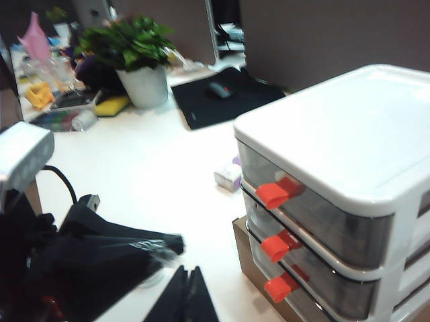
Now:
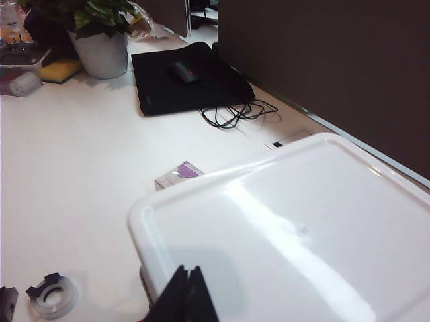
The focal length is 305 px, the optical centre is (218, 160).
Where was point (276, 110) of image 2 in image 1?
hidden
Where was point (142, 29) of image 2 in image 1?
[174, 66]
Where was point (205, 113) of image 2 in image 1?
hidden
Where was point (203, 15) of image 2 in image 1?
[227, 47]
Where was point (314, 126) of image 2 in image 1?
hidden
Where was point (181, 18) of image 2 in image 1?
[209, 51]
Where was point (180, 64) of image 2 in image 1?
[215, 84]
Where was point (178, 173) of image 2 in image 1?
[234, 163]
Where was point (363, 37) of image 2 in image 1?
[383, 20]
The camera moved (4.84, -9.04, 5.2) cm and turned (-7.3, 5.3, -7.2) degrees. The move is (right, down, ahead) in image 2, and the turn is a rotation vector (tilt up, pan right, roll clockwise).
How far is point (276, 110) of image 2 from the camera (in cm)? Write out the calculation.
Same point in image 1: hidden, so can't triangulate
Estimated depth ≈ 74.8 cm
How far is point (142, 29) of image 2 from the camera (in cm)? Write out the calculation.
Same point in image 1: (174, 66)
Lens distortion: small
With the camera's turn undone = (174, 66) rotated by (7.3, -5.3, 7.2) degrees = (157, 12)
Disparity in y = 12 - 29 = -17 px
Pixels from centre = 12 - 160 = -148 px
Depth = (focal length * move down - pixels from centre * move ahead) / disparity = (305 * (-9.04) - (-148) * 5.2) / (-17) = (-2757.2 - (-769.6)) / (-17) = -1987.6 / (-17) = 116.9 cm
